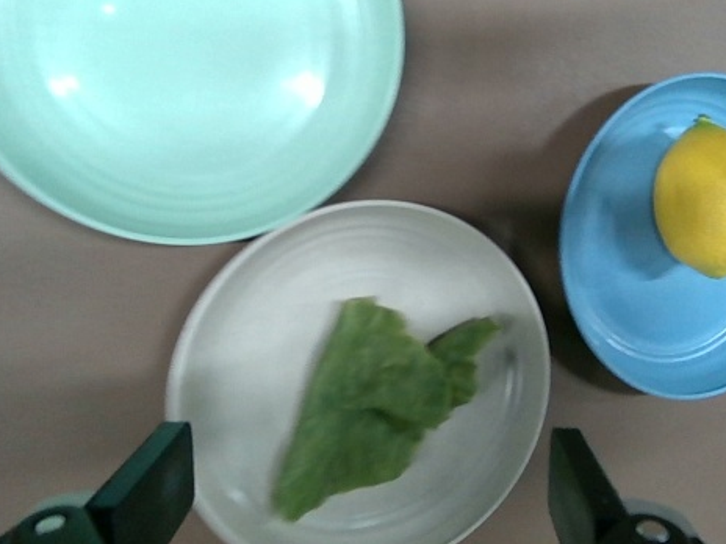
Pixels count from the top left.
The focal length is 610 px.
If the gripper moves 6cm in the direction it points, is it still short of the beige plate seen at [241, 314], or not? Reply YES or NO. YES
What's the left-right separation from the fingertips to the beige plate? left 7.3cm
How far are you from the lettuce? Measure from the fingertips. approx. 15.0cm
